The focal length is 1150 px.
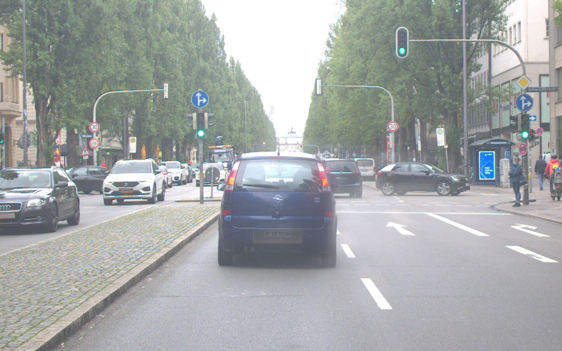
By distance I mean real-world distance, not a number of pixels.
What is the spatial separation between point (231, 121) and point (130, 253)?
23199 millimetres

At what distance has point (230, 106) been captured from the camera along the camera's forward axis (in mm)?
39570

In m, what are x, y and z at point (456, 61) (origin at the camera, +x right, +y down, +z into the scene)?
(11.28, -7.30, 74.10)

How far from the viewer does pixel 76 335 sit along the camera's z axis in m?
9.44

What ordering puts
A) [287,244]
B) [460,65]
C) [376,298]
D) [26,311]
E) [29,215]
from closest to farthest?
[26,311], [376,298], [287,244], [29,215], [460,65]

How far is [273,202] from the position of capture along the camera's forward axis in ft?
50.3

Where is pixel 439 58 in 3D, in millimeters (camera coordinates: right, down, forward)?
(10171, -7482, 74120)

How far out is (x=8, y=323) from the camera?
9632mm

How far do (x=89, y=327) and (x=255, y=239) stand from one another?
222 inches

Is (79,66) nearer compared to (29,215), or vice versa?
(29,215)

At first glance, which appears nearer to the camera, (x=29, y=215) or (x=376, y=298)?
(x=376, y=298)

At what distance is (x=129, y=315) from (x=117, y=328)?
2.51 ft

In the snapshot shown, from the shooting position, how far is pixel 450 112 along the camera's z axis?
3005 inches

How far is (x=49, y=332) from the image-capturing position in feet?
29.9

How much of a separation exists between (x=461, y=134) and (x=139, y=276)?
61.5 metres

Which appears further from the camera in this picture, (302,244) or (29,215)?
(29,215)

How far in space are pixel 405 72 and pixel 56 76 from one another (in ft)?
76.1

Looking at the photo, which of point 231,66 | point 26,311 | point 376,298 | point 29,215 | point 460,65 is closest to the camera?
point 26,311

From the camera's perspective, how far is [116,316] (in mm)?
10912

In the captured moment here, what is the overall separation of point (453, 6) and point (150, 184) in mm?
33934

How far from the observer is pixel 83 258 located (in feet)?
52.3

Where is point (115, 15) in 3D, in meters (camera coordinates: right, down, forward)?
(-10.96, -10.54, 76.49)

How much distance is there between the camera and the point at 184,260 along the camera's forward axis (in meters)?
17.1
